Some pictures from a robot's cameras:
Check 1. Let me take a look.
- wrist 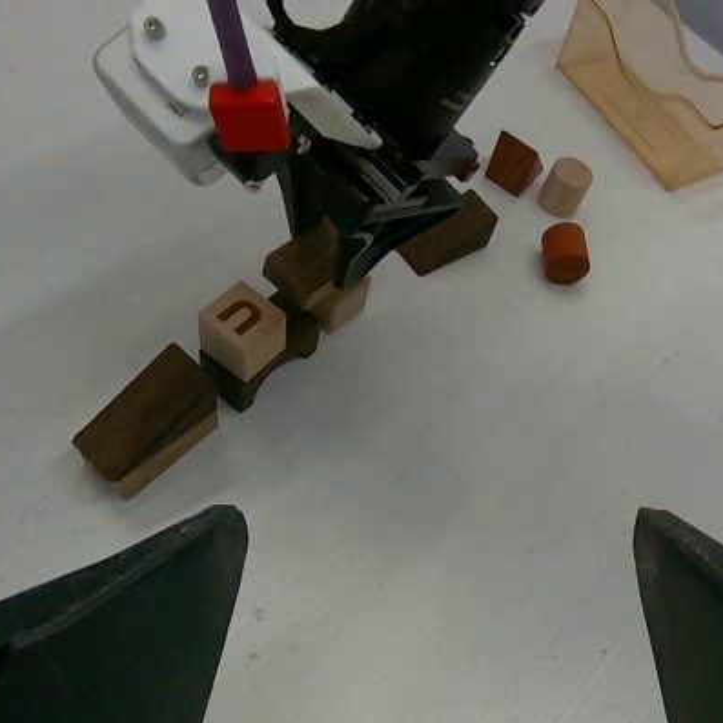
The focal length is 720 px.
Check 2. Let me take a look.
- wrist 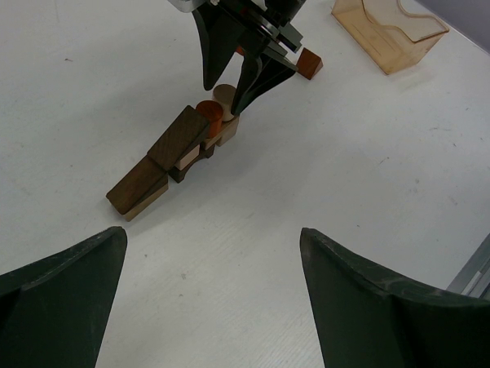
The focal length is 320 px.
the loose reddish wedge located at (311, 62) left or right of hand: Right
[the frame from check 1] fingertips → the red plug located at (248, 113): 5.1 inches
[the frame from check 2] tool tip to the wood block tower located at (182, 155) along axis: 5.9 inches
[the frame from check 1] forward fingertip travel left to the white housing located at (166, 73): 5.0 inches
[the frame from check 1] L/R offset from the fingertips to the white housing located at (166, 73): 3.1 inches left
